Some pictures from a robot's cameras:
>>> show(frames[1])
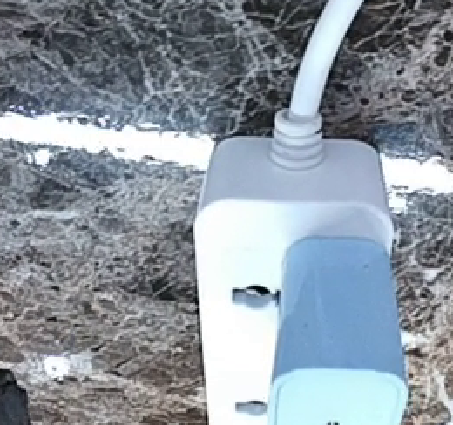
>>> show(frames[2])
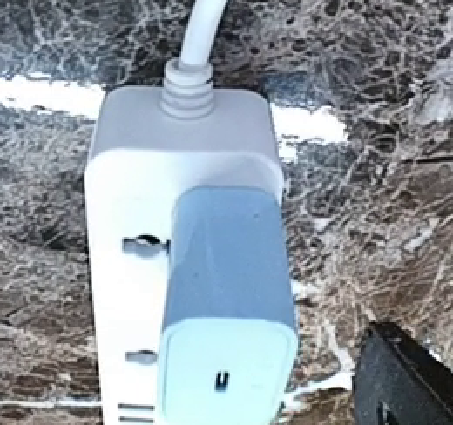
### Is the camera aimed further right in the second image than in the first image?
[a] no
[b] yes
[b]

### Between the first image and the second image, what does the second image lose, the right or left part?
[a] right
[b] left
[b]

